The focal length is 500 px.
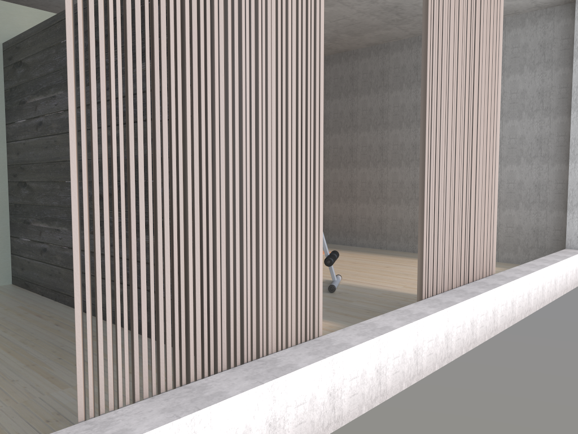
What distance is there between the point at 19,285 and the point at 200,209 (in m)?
3.45

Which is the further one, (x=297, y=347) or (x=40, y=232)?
(x=40, y=232)

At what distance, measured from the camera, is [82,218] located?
11.6ft

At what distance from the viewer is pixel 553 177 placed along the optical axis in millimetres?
5361

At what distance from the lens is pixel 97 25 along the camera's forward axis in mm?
3232

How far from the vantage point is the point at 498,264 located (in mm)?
5630

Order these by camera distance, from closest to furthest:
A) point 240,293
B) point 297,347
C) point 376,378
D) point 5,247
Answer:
point 240,293 → point 297,347 → point 376,378 → point 5,247

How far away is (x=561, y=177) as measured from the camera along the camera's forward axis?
531cm

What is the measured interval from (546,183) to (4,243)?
5452mm

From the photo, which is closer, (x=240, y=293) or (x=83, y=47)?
(x=83, y=47)

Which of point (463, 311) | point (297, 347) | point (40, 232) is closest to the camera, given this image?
point (297, 347)

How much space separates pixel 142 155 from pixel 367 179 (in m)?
5.66

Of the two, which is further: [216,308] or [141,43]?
[141,43]

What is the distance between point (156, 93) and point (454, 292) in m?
2.23

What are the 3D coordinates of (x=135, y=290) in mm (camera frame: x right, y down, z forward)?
(-474, 225, 1541)

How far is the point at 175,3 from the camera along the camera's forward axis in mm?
1629

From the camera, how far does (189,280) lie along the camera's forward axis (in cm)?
169

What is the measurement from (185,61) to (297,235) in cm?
83

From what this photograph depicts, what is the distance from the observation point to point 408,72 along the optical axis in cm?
646

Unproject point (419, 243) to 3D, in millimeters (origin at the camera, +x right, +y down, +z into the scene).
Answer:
(765, 158, 2945)

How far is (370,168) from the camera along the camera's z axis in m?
6.93

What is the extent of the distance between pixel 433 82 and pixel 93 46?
204cm

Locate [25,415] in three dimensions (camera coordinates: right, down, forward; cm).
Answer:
(-106, 80, 202)
